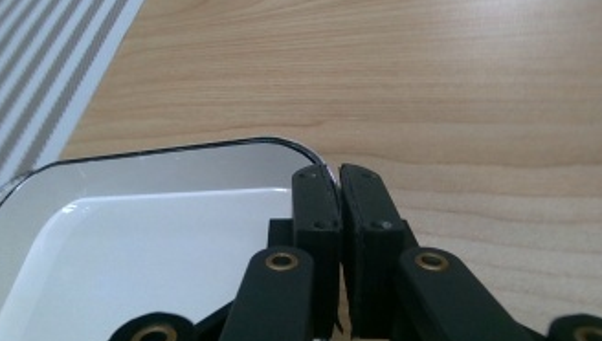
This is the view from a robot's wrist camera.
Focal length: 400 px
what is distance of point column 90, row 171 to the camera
17.1 cm

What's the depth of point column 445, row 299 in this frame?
6.0 cm

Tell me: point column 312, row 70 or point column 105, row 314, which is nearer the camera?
Point column 105, row 314

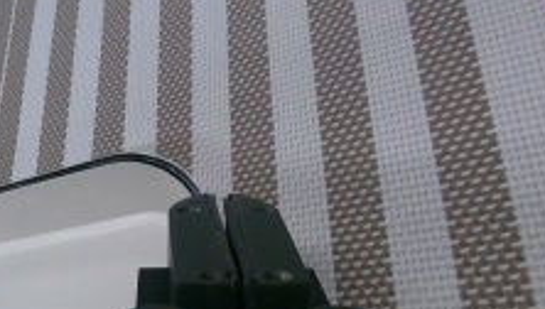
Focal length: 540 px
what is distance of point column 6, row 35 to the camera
19.8 cm

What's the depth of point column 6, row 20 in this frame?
20.1 cm

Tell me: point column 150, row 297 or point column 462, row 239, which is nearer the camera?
Point column 150, row 297

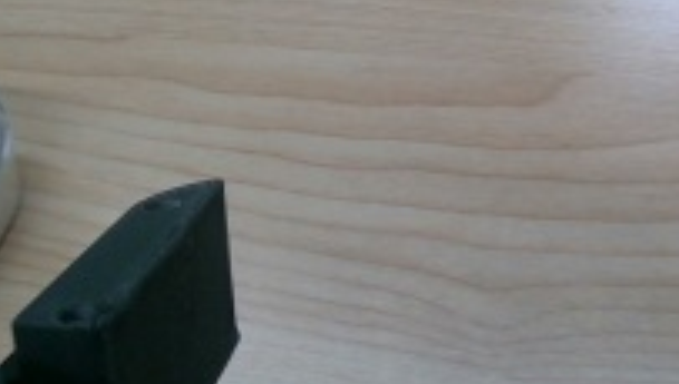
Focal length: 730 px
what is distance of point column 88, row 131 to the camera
20.6 cm

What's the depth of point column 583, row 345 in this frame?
13.9 cm

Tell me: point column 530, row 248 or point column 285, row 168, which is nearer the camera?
Point column 530, row 248

